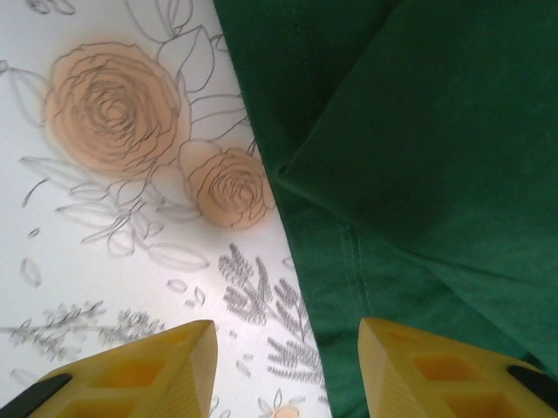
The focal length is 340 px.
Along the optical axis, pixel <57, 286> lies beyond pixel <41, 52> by 2.3 cm.
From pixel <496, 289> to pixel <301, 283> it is 6.5 cm.
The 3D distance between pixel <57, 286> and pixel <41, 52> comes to 7.4 cm.
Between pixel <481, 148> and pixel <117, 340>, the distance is 13.4 cm.
